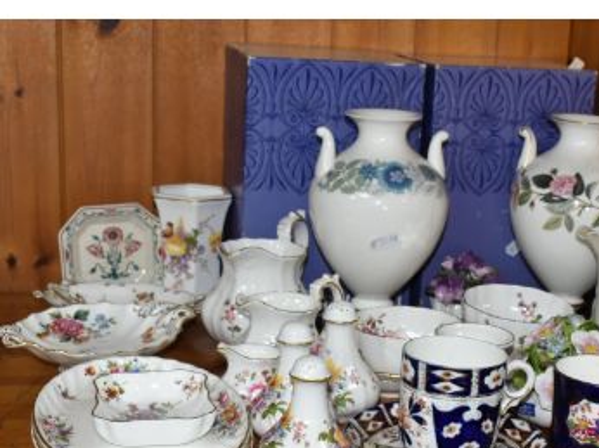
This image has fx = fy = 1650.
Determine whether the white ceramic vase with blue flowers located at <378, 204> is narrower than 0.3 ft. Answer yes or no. no
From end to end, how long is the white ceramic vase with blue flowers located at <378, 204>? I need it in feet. Physically, the white ceramic vase with blue flowers located at <378, 204> is about 0.6 ft in length.
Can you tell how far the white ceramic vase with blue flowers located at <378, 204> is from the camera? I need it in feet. The white ceramic vase with blue flowers located at <378, 204> lies at roughly 4.8 ft from the camera.
